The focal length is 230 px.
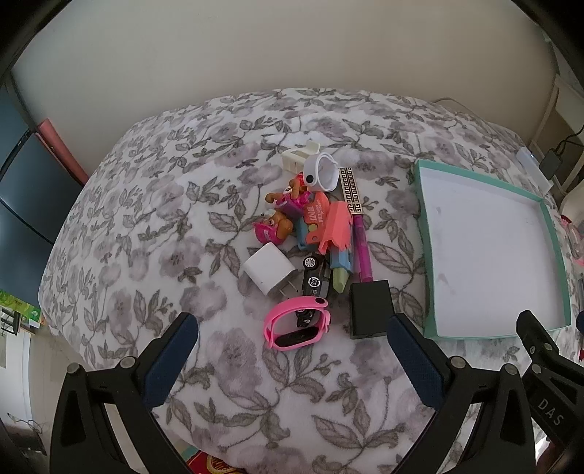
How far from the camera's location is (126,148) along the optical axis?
19.71 inches

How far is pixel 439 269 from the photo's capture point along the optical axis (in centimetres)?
22.0

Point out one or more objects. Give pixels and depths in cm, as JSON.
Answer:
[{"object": "floral blanket", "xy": [153, 226], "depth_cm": 31.7}]

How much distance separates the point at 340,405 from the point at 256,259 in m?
0.175

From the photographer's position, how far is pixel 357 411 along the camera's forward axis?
171 millimetres

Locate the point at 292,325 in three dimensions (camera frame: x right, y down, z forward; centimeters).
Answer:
(0.2, 7.7, 22.3)

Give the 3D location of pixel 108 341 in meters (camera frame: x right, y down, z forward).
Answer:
(-0.280, 0.139, 0.236)

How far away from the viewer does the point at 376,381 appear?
7.19 inches

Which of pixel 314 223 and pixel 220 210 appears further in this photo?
pixel 220 210

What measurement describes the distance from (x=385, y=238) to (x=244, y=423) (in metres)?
0.262

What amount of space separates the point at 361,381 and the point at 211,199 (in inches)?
12.27

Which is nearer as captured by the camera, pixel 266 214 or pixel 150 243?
pixel 266 214

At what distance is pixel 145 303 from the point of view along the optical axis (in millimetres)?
256

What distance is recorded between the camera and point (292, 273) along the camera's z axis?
0.227m

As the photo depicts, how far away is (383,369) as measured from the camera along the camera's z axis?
0.187 m

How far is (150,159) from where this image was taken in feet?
1.390

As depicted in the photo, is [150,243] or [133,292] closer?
[133,292]

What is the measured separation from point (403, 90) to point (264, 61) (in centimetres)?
35.7
